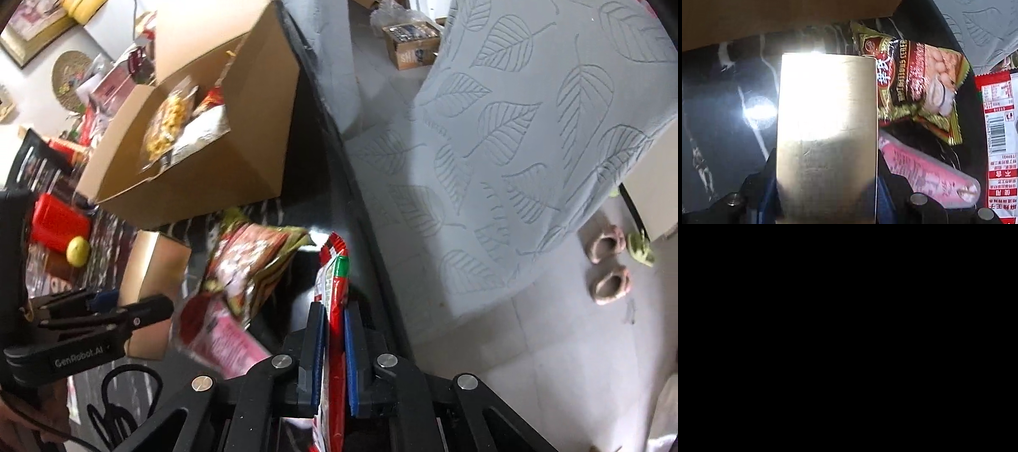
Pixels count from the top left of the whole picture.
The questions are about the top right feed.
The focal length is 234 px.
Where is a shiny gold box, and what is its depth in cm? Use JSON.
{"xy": [827, 141], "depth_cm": 9.6}
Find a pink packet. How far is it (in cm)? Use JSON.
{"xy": [928, 179], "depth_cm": 16.7}
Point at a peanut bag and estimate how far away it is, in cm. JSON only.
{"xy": [920, 84], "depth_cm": 14.7}
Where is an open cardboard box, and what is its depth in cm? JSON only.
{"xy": [764, 4], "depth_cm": 14.1}
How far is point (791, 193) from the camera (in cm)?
9.2
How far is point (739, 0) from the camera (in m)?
0.128
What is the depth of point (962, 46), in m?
0.448
